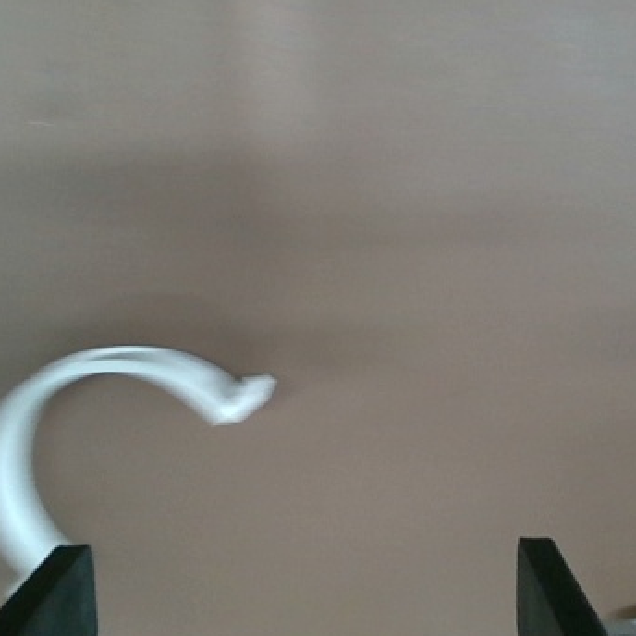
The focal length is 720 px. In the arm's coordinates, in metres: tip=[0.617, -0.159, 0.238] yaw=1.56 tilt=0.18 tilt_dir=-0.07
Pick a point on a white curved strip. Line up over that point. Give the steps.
White curved strip: pixel (10, 440)
Spot straight below the gripper: (340, 278)
Error right in the image ≈ -0.195 m
Error up in the image ≈ -0.091 m
Image right, in the arm's axes = (cos(yaw), sin(yaw)) = (cos(1.56), sin(1.56)) = (0.011, 1.000)
Image up, in the arm's axes = (-sin(yaw), cos(yaw)) = (-1.000, 0.011)
Move = error right × image right + error up × image up = -0.195 × (0.011, 1.000) + (-0.091) × (-1.000, 0.011) = (0.089, -0.196) m
Target = tip + move = (0.617, -0.159) + (0.089, -0.196) = (0.706, -0.355) m
Length of the move = √(0.089² + (-0.196)²) = 0.215 m
Lined up before the move (within 0.02 m)? 0.215 ≥ 0.02, so no
